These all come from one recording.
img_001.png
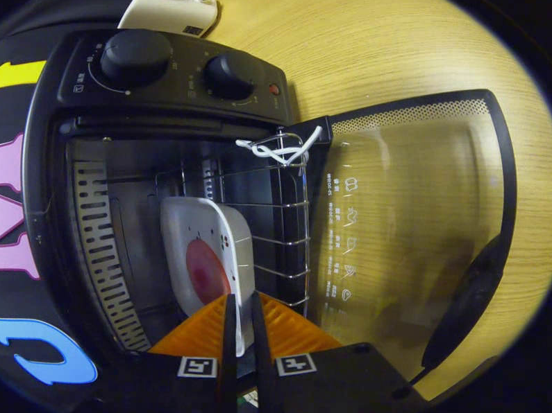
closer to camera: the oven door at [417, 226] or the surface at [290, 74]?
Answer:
oven door at [417, 226]
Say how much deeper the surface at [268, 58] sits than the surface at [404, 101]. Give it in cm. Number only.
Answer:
6.7
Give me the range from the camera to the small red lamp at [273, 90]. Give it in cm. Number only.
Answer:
14.7
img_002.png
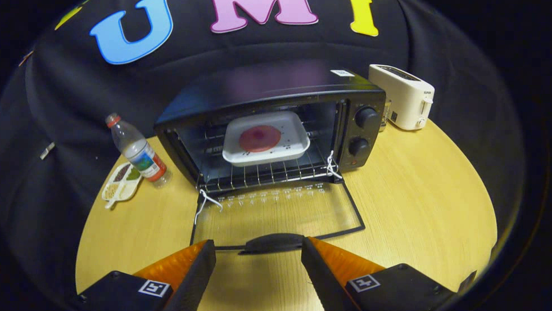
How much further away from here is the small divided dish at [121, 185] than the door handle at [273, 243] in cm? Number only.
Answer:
12.6
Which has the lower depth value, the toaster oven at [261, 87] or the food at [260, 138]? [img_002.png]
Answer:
toaster oven
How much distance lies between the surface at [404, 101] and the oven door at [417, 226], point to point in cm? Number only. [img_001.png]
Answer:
9.4
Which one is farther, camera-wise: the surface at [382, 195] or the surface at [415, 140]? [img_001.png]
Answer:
surface at [382, 195]
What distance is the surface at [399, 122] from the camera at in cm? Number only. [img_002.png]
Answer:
41.5
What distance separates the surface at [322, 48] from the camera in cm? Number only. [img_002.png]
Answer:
54.0
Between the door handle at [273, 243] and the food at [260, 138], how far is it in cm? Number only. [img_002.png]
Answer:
20.1
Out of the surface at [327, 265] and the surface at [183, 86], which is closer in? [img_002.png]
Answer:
surface at [327, 265]
